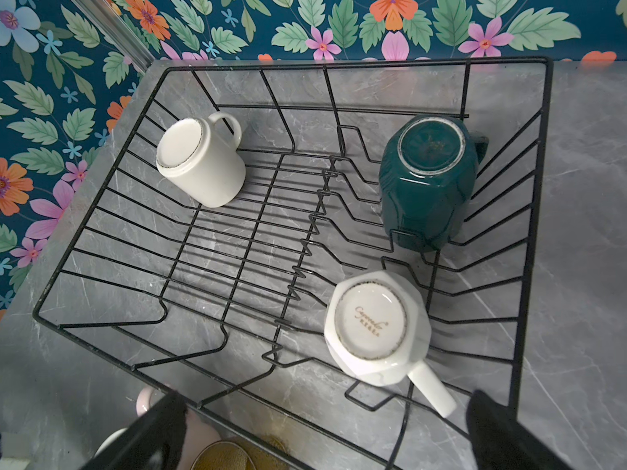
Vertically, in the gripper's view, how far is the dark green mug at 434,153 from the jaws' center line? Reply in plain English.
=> Jog 5.2 centimetres up.
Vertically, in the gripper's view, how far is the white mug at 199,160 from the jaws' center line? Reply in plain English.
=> Jog 2.3 centimetres up.
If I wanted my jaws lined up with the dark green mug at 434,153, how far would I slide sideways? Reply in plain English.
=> 8.2 centimetres right or so.
